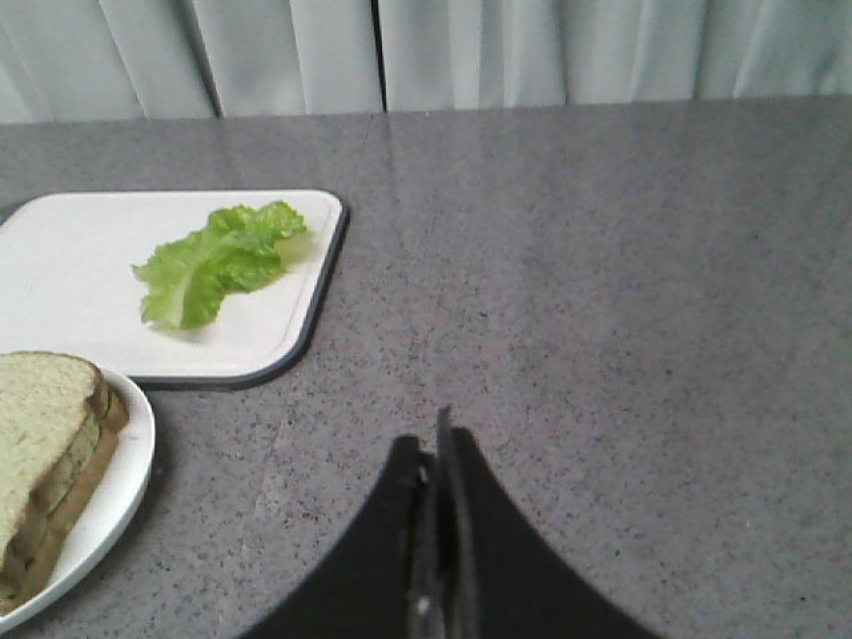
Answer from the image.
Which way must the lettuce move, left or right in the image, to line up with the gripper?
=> Right.
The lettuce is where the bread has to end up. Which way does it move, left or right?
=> Right.
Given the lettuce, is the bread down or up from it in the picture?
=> Down.
